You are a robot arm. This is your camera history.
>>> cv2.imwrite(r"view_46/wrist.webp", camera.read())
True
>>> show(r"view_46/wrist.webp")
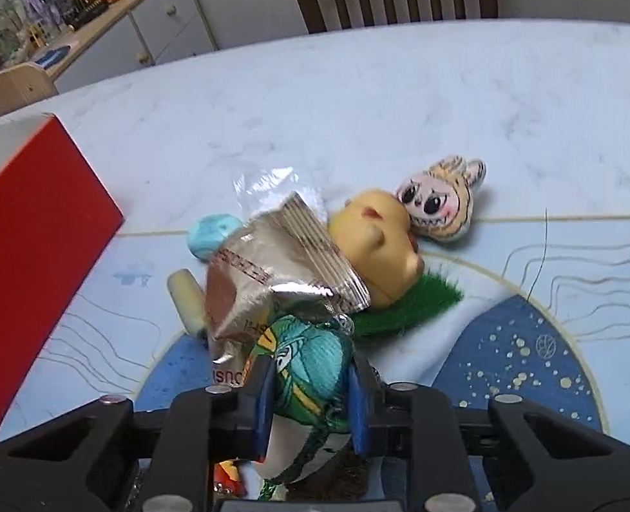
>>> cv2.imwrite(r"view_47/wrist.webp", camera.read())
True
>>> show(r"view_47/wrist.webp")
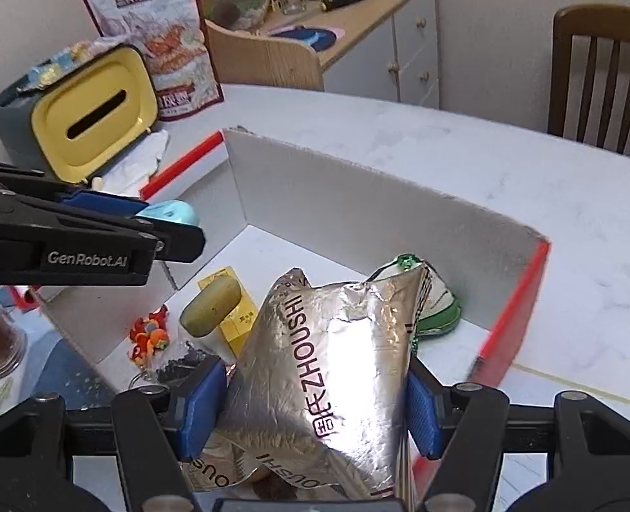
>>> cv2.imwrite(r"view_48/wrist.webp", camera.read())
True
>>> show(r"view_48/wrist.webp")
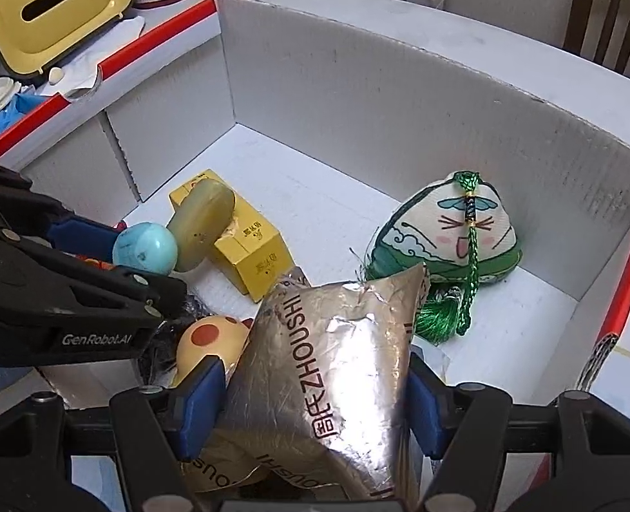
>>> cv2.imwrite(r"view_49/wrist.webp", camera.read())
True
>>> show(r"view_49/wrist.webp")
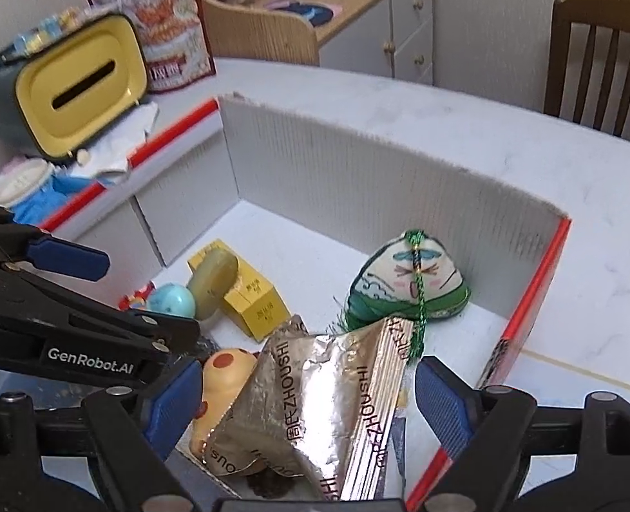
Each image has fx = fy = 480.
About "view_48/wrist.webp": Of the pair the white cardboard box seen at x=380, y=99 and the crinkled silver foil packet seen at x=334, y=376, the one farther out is the white cardboard box.
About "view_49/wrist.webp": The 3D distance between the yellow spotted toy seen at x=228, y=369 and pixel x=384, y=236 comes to 6.1 inches.
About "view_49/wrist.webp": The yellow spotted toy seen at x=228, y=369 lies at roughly 10.1 inches from the camera.
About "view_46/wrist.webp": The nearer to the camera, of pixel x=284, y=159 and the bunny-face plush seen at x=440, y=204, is the bunny-face plush seen at x=440, y=204.
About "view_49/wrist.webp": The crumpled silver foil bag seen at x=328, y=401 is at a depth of 7.5 inches.
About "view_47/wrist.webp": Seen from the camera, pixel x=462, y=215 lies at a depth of 11.5 inches.
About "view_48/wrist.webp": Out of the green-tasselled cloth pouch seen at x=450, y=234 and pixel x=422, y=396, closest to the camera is pixel x=422, y=396.
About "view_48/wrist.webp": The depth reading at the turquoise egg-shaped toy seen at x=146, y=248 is 8.5 inches.
